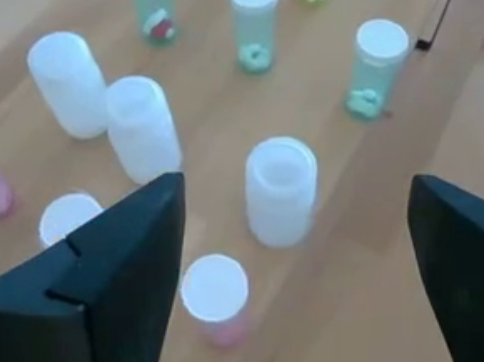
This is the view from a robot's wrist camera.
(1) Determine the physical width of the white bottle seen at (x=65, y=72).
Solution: 0.031 m
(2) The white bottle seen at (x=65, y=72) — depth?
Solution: 0.274 m
